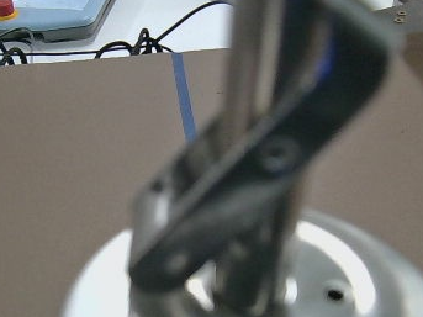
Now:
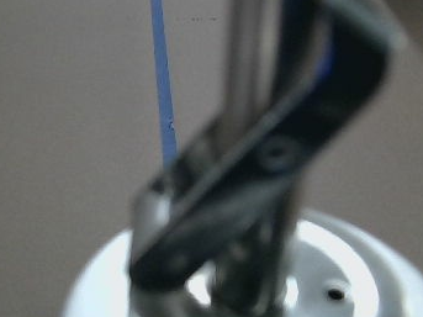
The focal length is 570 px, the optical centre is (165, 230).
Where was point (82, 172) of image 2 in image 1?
hidden
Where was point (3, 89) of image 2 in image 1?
[45, 181]
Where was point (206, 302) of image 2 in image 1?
moved
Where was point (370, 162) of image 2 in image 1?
[401, 231]
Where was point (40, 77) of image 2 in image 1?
[78, 165]
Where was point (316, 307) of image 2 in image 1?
moved
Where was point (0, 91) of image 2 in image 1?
[43, 184]
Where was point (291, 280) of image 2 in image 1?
moved
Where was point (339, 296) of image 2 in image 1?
moved
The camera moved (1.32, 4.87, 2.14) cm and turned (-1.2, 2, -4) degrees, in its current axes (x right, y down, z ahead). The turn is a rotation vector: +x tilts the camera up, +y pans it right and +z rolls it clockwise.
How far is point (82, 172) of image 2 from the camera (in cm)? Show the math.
In image 1: hidden, so can't triangulate
Depth by eye ≈ 35.8 cm
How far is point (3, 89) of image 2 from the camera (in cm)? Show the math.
In image 1: (45, 181)
Lens distortion: small
Without the rotation = (45, 181) rotated by (1.2, -2, 4) degrees = (28, 159)
Parallax in y = 159 - 89 = 70 px
Pixels from centre = 159 - 230 = -71 px
Depth = (focal length · move down - pixels from centre · move ahead) / parallax = (570 · 4.87 - (-71) · 2.14) / 70 = (2775.9 - (-151.94)) / 70 = 2927.84 / 70 = 41.8 cm
